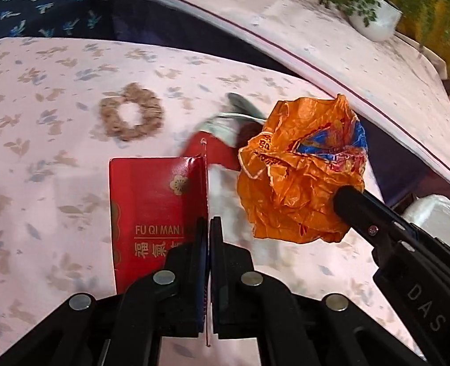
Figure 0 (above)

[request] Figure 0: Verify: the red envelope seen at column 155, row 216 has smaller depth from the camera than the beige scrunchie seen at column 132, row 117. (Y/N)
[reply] Y
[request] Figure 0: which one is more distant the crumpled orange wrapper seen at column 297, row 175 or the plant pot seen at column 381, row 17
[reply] plant pot
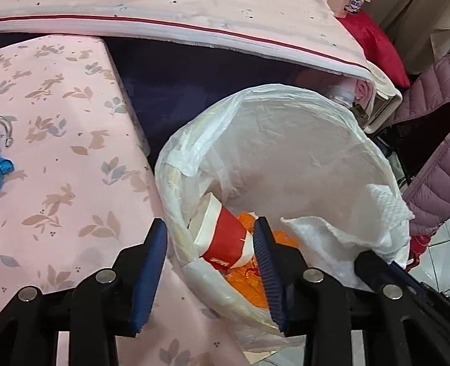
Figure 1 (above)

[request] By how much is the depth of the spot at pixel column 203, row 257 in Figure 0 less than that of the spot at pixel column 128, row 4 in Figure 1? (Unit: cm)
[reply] 20.9
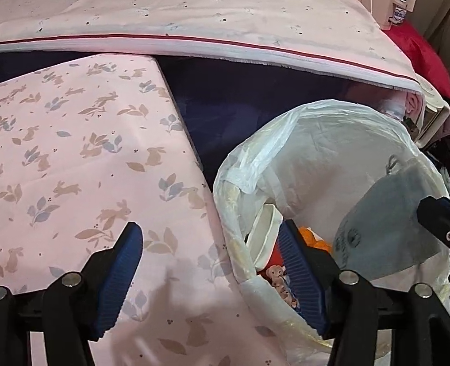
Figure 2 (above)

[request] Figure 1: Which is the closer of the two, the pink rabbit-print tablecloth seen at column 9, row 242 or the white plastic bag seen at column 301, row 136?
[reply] pink rabbit-print tablecloth
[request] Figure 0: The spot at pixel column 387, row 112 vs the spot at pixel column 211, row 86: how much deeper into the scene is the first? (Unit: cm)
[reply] 7.4
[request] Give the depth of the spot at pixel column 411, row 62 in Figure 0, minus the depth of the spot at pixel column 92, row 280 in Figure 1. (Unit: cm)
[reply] 64.0
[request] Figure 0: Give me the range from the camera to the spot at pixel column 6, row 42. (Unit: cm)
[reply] 30.2
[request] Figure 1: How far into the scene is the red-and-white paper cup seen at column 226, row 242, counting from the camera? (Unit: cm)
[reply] 33.5
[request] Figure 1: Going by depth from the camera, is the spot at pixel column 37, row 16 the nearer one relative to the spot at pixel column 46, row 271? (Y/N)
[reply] N
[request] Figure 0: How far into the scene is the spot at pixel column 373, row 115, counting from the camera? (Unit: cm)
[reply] 43.8
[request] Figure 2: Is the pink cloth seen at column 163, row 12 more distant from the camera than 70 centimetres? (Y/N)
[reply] N
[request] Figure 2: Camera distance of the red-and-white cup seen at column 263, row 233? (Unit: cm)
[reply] 33.1
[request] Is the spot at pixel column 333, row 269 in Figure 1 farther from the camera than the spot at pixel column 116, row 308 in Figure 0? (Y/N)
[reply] Y
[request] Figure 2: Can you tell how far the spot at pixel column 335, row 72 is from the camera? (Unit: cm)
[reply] 34.2
